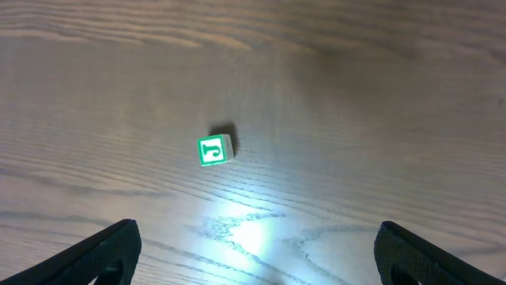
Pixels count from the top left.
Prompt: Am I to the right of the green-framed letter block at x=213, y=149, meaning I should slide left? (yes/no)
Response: yes

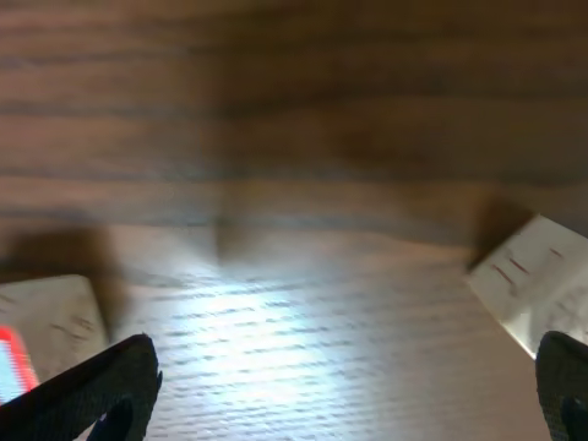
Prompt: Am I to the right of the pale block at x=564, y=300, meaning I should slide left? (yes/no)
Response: no

